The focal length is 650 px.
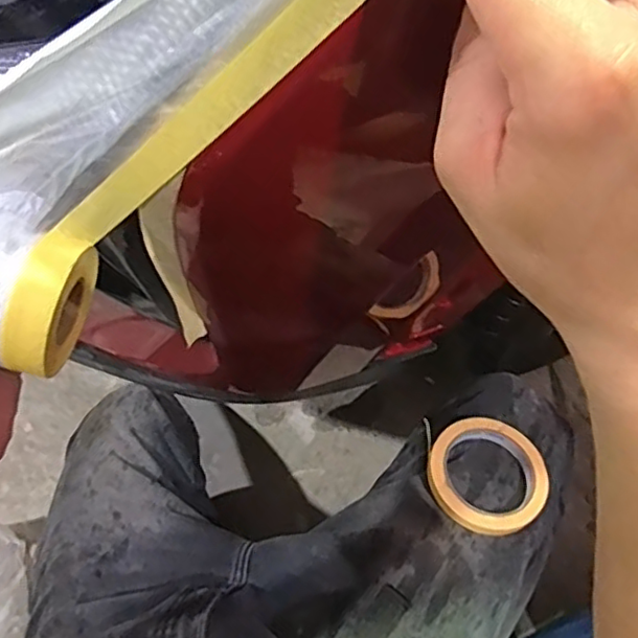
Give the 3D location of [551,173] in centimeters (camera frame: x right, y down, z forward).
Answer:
(5.5, -3.5, 15.4)

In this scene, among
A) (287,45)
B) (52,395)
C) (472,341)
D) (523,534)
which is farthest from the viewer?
(52,395)

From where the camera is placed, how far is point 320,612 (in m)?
0.546

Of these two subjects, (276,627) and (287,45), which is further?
(276,627)

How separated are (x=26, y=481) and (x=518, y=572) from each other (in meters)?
0.646

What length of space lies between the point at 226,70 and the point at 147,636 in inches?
17.64

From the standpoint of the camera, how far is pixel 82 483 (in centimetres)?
67.1

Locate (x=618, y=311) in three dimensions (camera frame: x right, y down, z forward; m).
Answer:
(0.083, -0.002, 0.181)

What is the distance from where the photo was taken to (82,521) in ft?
2.063

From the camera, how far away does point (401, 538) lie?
556 mm

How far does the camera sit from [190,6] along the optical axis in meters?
0.198

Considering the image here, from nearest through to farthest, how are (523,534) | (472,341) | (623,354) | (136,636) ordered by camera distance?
(623,354)
(136,636)
(523,534)
(472,341)

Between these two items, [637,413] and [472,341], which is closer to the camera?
[637,413]

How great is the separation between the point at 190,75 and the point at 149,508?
1.713ft

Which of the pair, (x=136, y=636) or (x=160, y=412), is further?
(x=160, y=412)

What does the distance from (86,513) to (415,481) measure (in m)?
0.322

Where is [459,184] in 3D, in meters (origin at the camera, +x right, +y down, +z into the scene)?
(0.040, -0.039, 0.187)

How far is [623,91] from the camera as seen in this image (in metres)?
0.139

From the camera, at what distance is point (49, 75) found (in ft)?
0.656

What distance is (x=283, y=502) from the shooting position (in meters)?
0.865

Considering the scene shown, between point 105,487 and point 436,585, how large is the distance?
34.2 cm

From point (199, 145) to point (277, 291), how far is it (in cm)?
34.7

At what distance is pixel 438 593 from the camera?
531mm
